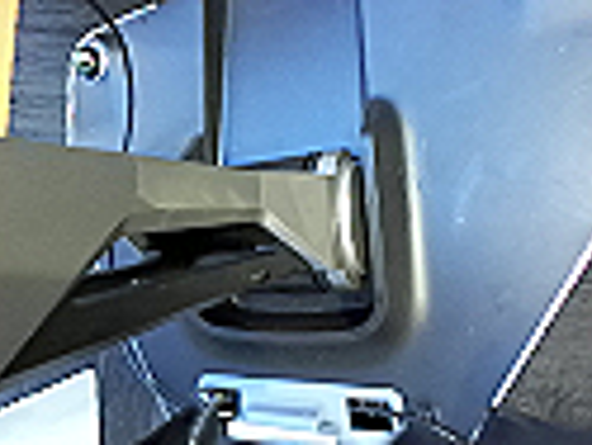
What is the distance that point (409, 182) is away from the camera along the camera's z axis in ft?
1.285

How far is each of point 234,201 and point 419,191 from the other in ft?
0.714

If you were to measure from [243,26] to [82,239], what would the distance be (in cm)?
45.9

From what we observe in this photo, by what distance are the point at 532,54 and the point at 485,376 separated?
0.279 m

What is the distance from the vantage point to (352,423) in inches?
15.42

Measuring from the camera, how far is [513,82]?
366mm

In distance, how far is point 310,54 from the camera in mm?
476

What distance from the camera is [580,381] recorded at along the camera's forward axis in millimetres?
632

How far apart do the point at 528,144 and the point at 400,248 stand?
138 mm

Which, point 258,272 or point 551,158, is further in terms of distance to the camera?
point 551,158

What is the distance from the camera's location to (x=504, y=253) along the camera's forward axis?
35.9 cm

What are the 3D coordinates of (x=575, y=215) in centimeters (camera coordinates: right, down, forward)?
(22.5, -0.6, 34.2)

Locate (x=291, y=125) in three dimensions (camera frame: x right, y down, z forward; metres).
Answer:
(-0.006, -0.110, 0.469)

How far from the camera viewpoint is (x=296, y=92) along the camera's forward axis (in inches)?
18.67

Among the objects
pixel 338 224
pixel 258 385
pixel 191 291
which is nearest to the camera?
pixel 191 291

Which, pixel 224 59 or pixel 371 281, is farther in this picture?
pixel 224 59

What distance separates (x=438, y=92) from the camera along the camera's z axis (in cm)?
38.9

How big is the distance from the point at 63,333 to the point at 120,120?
18.10 inches

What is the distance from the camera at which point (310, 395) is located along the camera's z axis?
408 mm

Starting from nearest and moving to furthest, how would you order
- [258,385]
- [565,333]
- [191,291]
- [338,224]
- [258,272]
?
[191,291] < [258,272] < [338,224] < [258,385] < [565,333]

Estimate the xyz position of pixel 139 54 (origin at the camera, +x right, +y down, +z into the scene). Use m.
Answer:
(-0.205, -0.221, 0.535)

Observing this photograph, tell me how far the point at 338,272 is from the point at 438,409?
0.514 feet

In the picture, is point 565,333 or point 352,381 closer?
point 352,381
